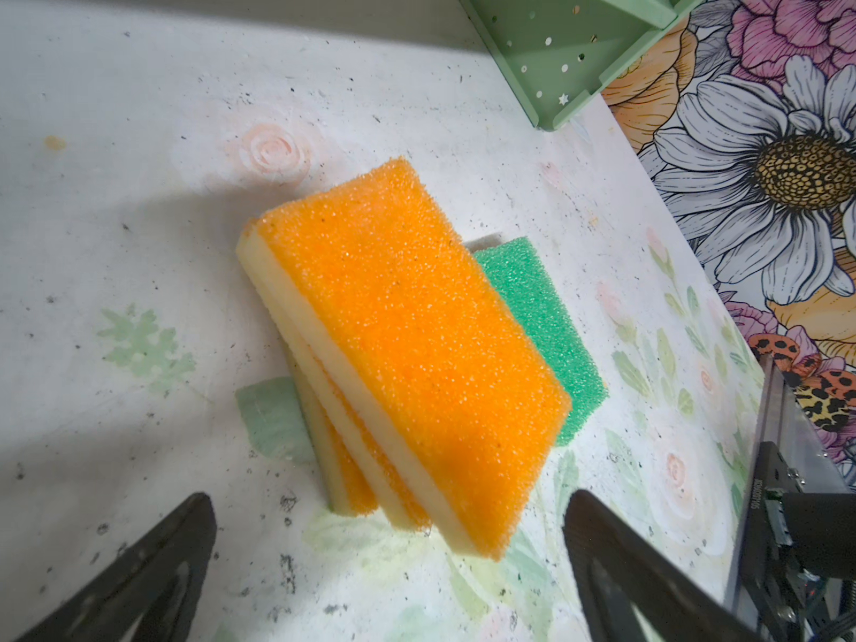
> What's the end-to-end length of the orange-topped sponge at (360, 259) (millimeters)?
It's about 114mm long.
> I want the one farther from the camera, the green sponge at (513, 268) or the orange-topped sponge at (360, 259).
Looks like the green sponge.
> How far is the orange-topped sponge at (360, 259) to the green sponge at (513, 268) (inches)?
Close to 6in.
